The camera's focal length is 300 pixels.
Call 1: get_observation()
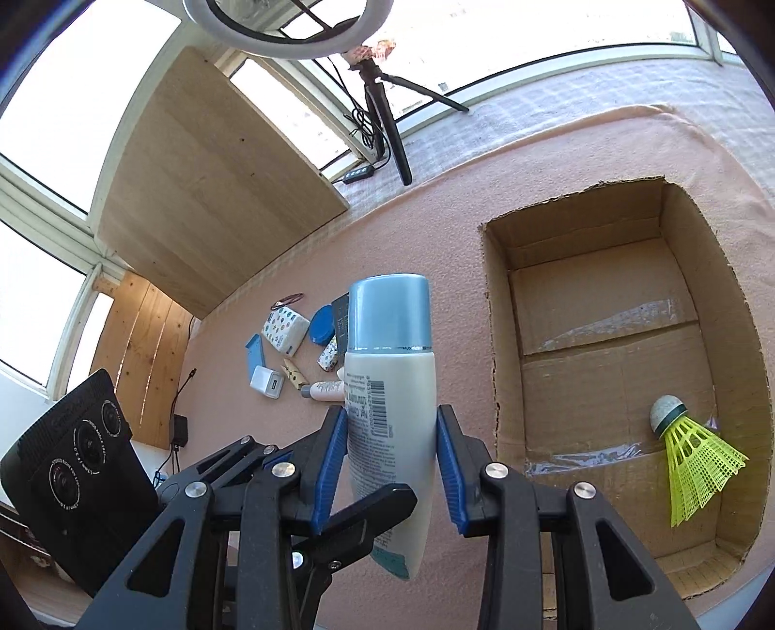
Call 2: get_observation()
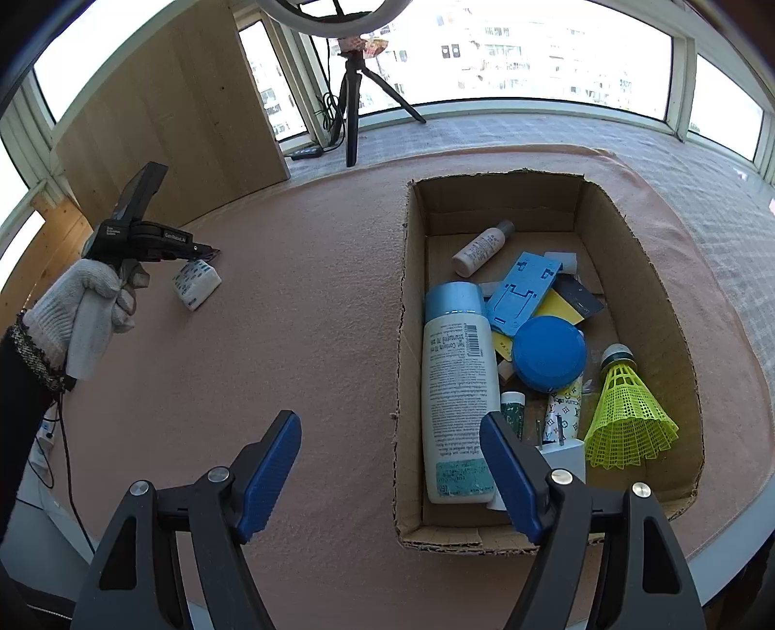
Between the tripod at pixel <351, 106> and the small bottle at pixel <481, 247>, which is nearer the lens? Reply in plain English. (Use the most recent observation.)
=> Going with the small bottle.
